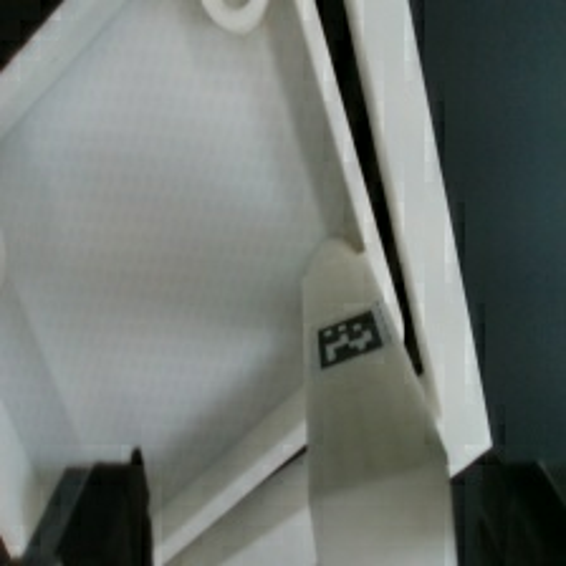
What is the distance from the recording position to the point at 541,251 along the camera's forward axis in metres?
0.211

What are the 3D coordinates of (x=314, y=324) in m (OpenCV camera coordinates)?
(0.011, 0.010, 0.153)

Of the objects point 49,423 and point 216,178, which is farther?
point 49,423

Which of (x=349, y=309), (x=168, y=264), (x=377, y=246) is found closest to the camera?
(x=349, y=309)

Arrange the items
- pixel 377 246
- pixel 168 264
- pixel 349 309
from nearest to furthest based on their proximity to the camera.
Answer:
pixel 349 309
pixel 377 246
pixel 168 264

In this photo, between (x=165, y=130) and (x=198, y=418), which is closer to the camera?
(x=165, y=130)

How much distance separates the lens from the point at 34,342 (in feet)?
0.722

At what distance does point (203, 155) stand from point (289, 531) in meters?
0.117

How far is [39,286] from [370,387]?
0.616 ft

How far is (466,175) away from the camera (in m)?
0.205

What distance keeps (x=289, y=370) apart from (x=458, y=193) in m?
0.103

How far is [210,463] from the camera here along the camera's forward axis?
0.758 feet

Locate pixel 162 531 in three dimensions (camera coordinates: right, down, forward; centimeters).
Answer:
(-7.1, 8.1, 22.8)

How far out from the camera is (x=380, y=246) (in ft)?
0.615

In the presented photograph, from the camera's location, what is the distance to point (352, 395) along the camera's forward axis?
0.369ft

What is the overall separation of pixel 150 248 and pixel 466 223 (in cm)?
16.6

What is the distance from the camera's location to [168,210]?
208mm

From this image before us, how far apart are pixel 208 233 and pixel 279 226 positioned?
0.122ft

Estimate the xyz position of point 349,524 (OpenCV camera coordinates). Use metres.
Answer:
(0.014, 0.031, 0.090)

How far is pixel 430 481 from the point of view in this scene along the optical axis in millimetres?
88

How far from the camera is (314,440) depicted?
0.342 ft

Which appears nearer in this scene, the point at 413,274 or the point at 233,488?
the point at 413,274
